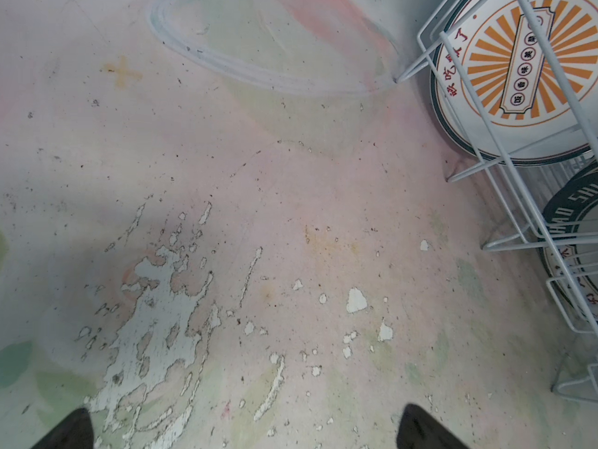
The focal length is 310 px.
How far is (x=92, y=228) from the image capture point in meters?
0.166

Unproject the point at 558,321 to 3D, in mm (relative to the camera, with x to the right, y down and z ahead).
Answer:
(289, 104, 411)

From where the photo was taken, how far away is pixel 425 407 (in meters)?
0.270

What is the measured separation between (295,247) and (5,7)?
0.781 feet

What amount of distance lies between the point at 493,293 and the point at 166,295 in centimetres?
33.0

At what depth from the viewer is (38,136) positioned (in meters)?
0.162

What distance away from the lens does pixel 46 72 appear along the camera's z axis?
0.569 ft

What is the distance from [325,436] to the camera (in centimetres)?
21.4

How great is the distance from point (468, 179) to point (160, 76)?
1.101ft

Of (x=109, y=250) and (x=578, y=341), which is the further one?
(x=578, y=341)

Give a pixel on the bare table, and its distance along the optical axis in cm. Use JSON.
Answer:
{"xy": [51, 128], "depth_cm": 16.7}

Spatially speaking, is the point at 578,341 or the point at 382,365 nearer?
the point at 382,365

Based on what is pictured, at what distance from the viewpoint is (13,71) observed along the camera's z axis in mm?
163

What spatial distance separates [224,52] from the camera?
0.252m

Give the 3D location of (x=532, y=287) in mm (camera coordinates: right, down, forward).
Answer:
(256, 67, 401)

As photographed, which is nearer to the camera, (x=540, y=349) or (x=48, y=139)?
(x=48, y=139)

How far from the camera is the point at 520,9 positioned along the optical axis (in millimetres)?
337

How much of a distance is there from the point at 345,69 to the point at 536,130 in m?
0.187
